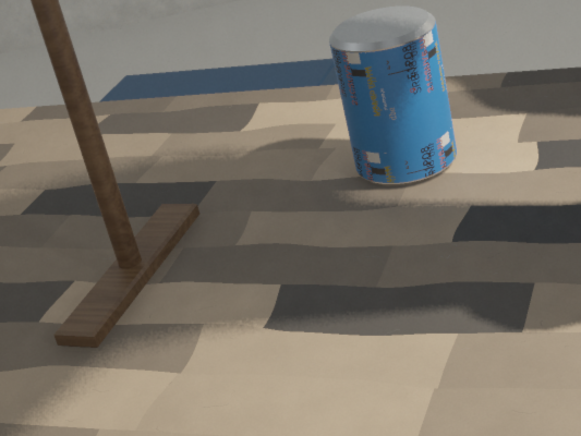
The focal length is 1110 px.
Operator: What distance is the surface at (437, 152) from the camera at? A rough figure will do. Answer in a sentence.
Robot: From the lens, the surface at (437, 152) is about 31 inches away.
Operator: Range to the can @ (394, 95)? A rough figure will do. Tell me briefly.
Robot: Measured from the camera, the can @ (394, 95) is 29 inches away.
Operator: How far into the scene is the surface at (563, 50), counting from the camera? A rough figure will do. Answer in a sentence.
Robot: From the lens, the surface at (563, 50) is about 100 inches away.
Operator: The surface at (99, 280) or the surface at (48, 111): which one is farther away from the camera? Answer in a sentence.
Robot: In this photo, of the surface at (99, 280) and the surface at (48, 111), the more distant one is the surface at (48, 111).
Operator: Tell me the distance between the camera and the surface at (181, 239). A rough figure will do. Answer in a sentence.
Robot: The surface at (181, 239) has a depth from the camera of 31 inches.
